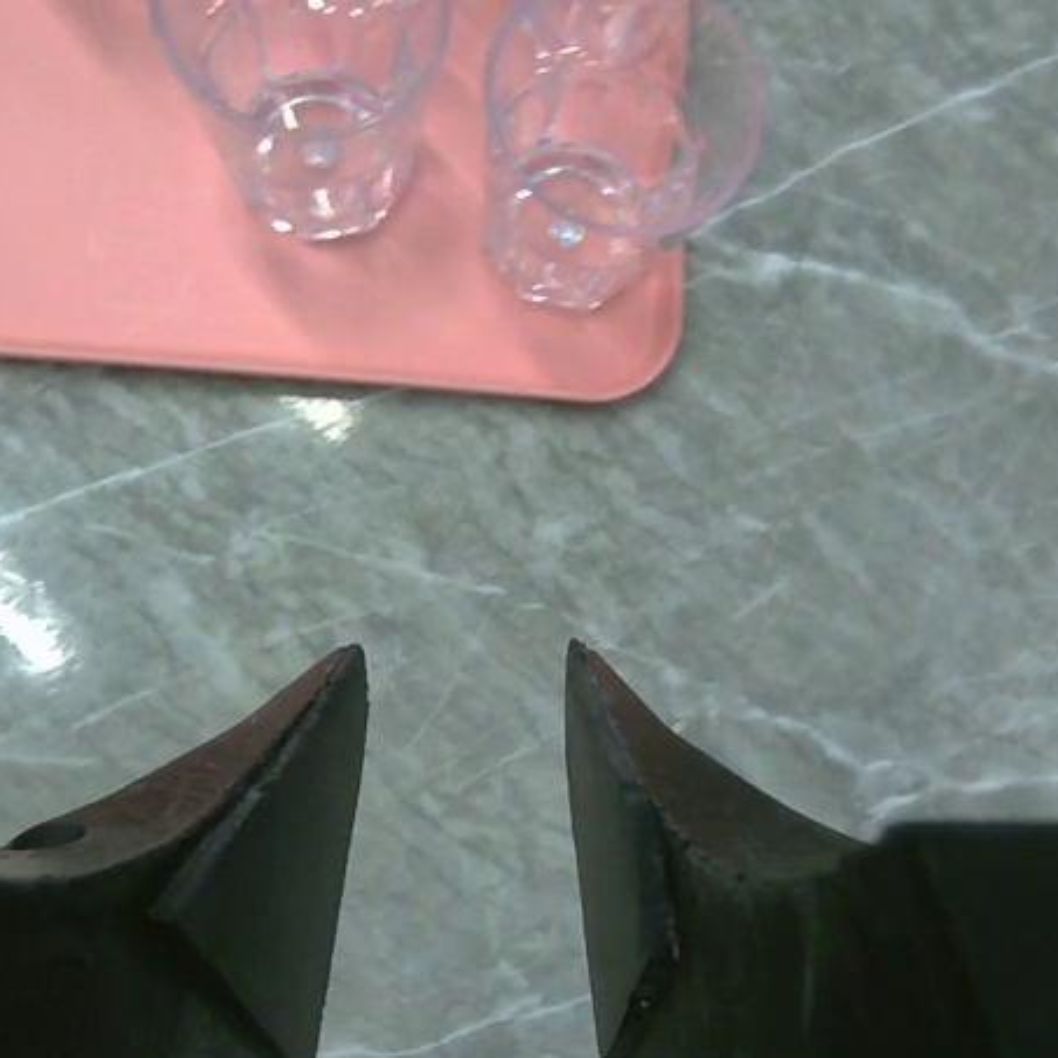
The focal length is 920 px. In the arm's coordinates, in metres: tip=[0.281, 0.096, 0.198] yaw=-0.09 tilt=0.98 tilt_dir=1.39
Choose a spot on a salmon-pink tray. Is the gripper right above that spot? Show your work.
Salmon-pink tray: pixel (22, 192)
Going straight down, the gripper lands at: (418, 655)
Gap right in the picture ≈ -0.145 m
Gap up in the picture ≈ 0.165 m
Picture right, in the arm's axes = (cos(yaw), sin(yaw)) = (cos(-0.09), sin(-0.09)) = (0.996, -0.090)
Picture up, in the arm's axes = (-sin(yaw), cos(yaw)) = (0.090, 0.996)
Move = gap right × picture right + gap up × picture up = -0.145 × (0.996, -0.090) + 0.165 × (0.090, 0.996) = (-0.130, 0.177) m
Goal = tip + move = (0.281, 0.096) + (-0.130, 0.177) = (0.151, 0.273) m
Distance to move = √((-0.130)² + 0.177²) = 0.220 m
Lined up (within 0.02 m)? 0.220 ≥ 0.02, so no
